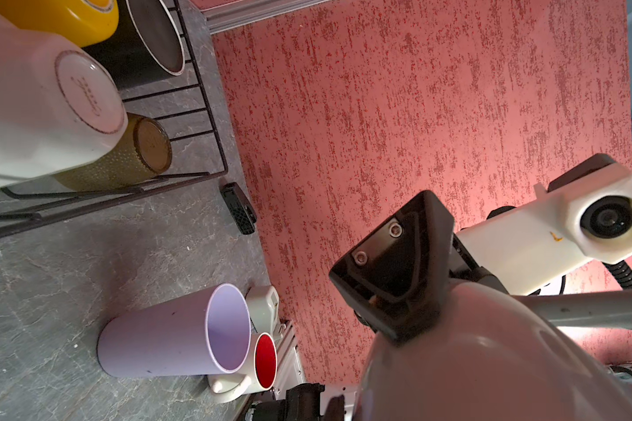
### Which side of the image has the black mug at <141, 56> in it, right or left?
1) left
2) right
1)

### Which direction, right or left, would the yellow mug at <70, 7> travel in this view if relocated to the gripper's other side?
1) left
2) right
2)

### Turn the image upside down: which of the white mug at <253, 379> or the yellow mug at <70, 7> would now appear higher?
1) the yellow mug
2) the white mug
2)

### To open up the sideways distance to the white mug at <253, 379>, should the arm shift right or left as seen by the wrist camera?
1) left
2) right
2)

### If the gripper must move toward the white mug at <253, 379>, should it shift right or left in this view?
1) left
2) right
1)

